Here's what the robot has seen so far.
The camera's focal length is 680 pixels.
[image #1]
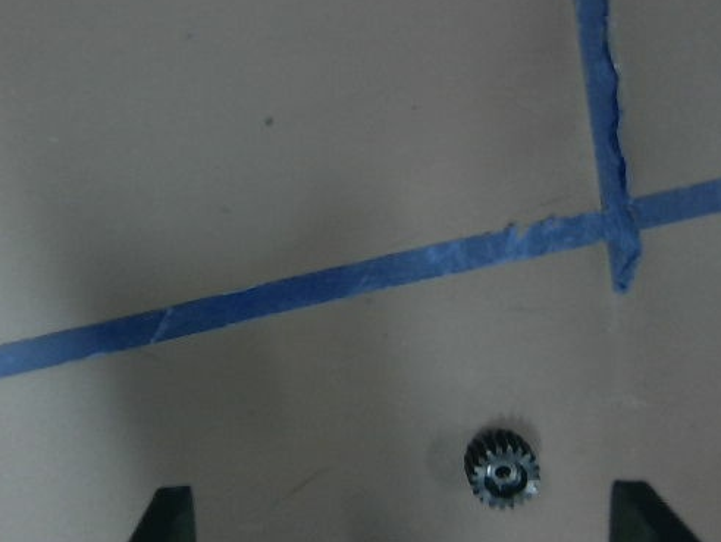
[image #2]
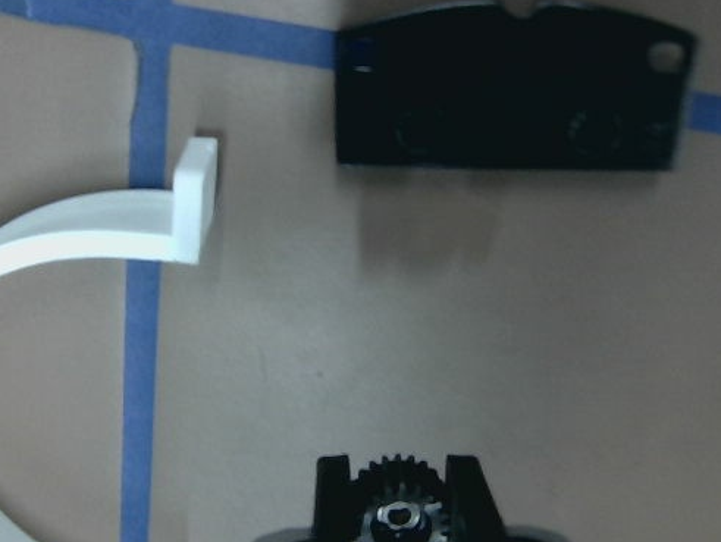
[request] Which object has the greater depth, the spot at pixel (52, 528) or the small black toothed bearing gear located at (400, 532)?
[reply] spot at pixel (52, 528)
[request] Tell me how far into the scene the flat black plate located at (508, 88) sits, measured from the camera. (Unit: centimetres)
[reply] 16.5
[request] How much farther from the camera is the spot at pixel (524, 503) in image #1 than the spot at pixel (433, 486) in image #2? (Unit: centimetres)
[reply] 4.6
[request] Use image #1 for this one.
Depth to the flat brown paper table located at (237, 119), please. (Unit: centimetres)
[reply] 17.1
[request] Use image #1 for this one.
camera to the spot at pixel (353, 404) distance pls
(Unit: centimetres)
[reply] 19.2
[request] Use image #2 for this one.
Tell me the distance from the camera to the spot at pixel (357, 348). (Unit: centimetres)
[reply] 20.3
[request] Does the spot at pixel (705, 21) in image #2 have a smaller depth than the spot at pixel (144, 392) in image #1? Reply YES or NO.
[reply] YES
